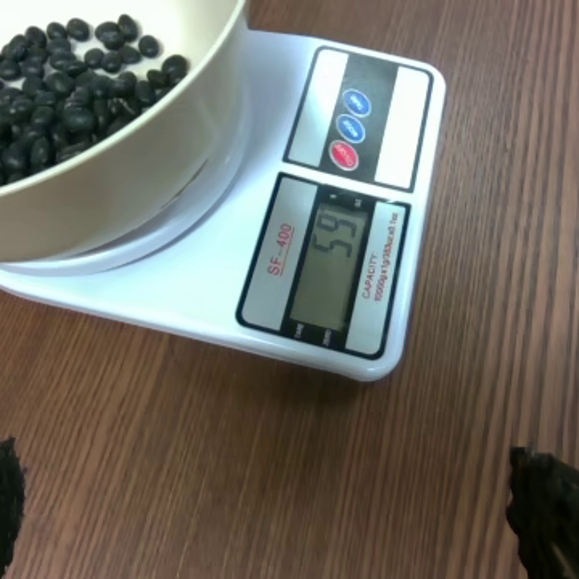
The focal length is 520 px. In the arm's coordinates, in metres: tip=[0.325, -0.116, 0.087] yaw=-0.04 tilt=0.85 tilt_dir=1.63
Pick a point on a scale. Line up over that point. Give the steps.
Scale: pixel (267, 267)
Spot straight below the gripper: (306, 491)
Gap right in the picture ≈ -0.012 m
Gap up in the picture ≈ 0.080 m
Picture right, in the arm's axes = (cos(yaw), sin(yaw)) = (cos(-0.04), sin(-0.04)) = (0.999, -0.040)
Picture up, in the arm's axes = (-sin(yaw), cos(yaw)) = (0.040, 0.999)
Move = gap right · picture right + gap up · picture up = -0.012 · (0.999, -0.040) + 0.080 · (0.040, 0.999) = (-0.009, 0.080) m
Goal = tip + move = (0.325, -0.116) + (-0.009, 0.080) = (0.316, -0.036) m
Length of the move = √((-0.009)² + 0.080²) = 0.081 m
Lined up to begin with (within 0.02 m)? 0.081 ≥ 0.02, so no
